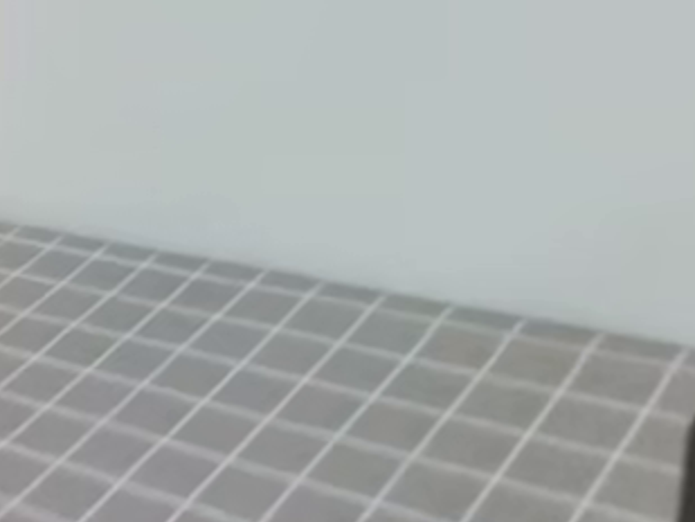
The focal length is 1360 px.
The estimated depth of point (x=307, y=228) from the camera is 80.0 cm.
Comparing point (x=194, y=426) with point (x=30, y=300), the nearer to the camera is point (x=194, y=426).
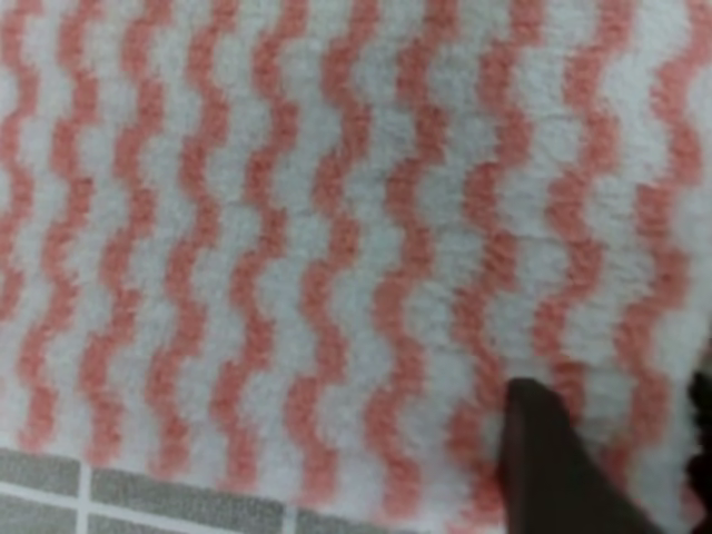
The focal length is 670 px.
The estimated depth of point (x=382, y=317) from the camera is 14.0 cm.
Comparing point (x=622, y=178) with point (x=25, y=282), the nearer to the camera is point (x=622, y=178).
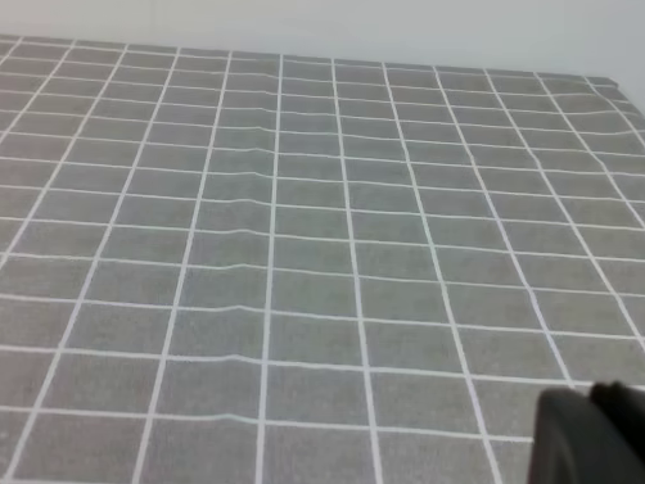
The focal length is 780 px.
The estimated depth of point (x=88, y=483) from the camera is 28.1 cm.
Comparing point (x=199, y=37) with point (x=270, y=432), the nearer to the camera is point (x=270, y=432).
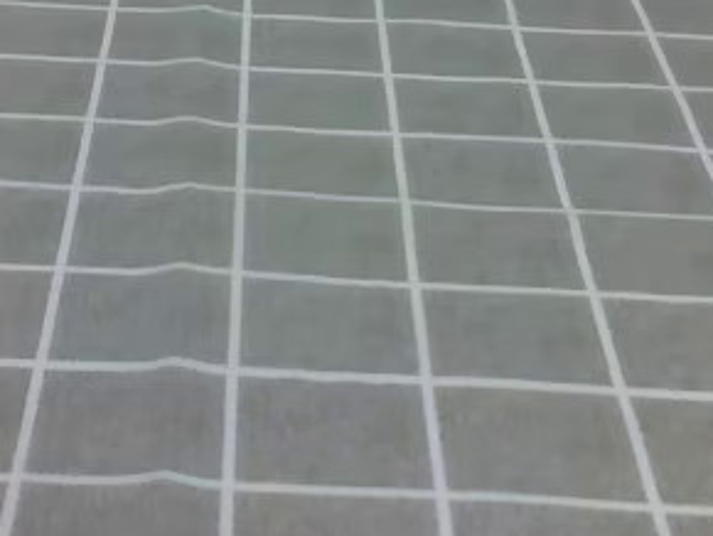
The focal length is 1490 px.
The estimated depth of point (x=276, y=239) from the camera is 40.3 cm.
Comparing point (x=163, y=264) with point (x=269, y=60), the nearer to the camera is point (x=163, y=264).
